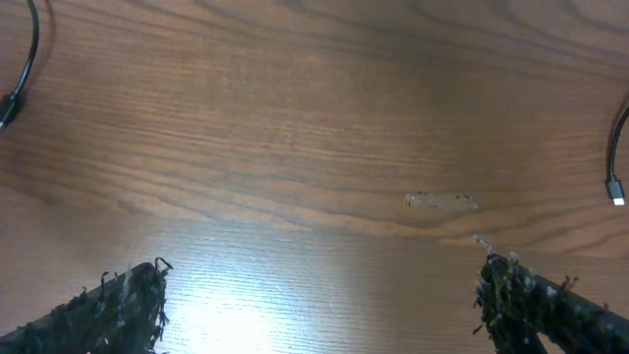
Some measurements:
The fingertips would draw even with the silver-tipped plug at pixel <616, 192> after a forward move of 9.5 in.
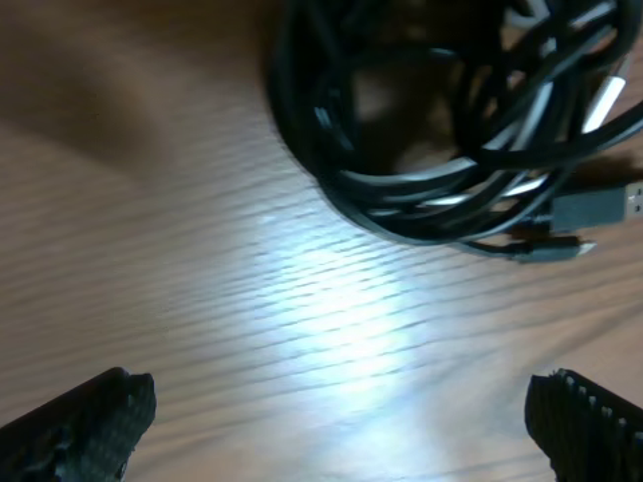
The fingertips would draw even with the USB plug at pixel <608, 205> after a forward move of 2.7 in.
